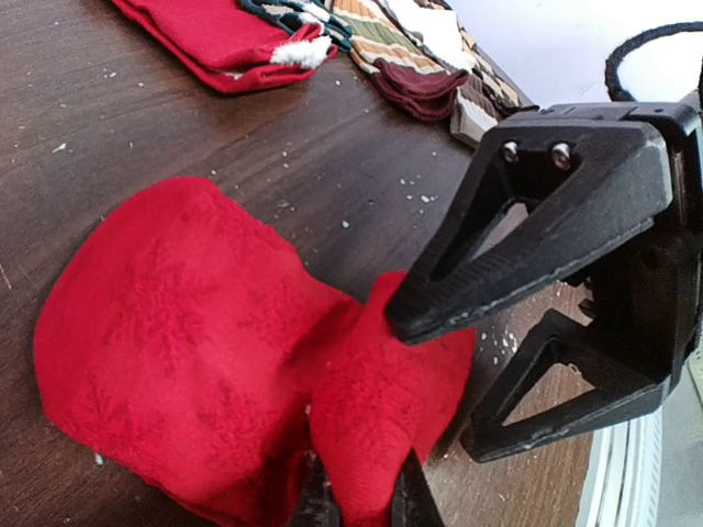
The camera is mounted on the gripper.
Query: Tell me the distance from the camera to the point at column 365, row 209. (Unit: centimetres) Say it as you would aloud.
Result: Sixteen centimetres
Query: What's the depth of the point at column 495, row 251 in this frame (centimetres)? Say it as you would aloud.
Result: Eight centimetres
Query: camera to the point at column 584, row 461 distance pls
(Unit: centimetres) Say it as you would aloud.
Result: Seventeen centimetres
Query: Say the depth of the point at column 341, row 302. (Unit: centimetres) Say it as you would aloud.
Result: Twelve centimetres
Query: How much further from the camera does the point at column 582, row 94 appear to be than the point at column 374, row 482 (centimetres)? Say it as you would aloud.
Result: Forty-five centimetres
